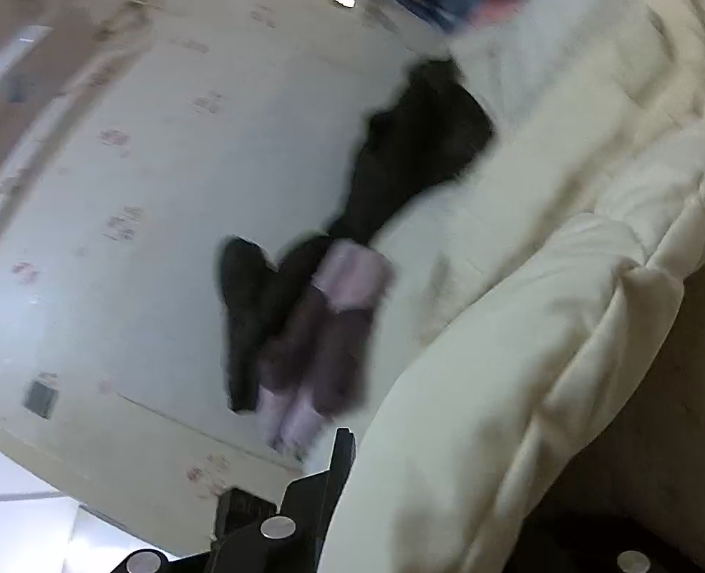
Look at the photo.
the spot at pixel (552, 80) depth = 70cm
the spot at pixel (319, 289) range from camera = 84cm
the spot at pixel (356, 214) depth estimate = 117cm
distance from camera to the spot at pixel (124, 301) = 114cm
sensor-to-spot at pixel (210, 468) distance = 103cm
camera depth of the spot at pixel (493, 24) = 102cm
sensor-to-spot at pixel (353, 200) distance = 119cm
